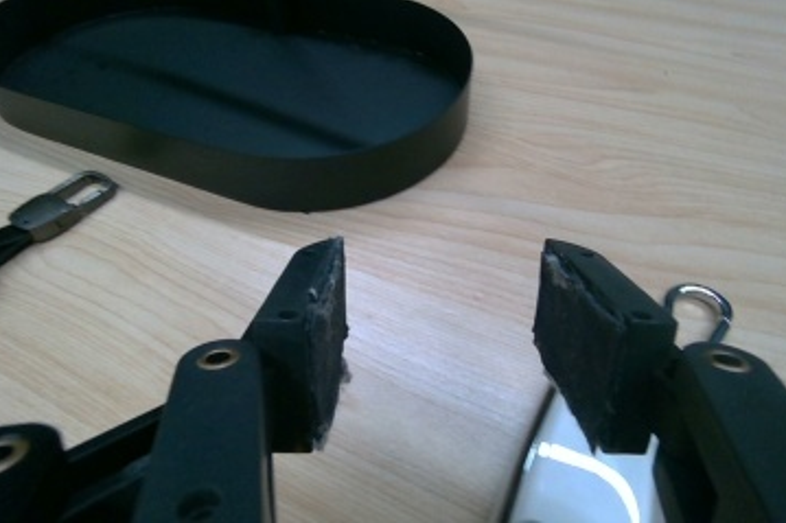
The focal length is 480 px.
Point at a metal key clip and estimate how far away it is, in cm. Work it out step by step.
Pixel: (51, 211)
Endpoints: (22, 229), (110, 180)
Apparent span = sqrt((110 - 22)**2 + (229 - 180)**2) = 101 px
Actual span ~ 4.2 cm
Depth = focal length * actual span / apparent span = 480 * 4.2 / 101 = 20.0 cm
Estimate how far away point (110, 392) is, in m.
0.158
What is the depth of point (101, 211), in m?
0.214
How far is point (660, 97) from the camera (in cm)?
26.1
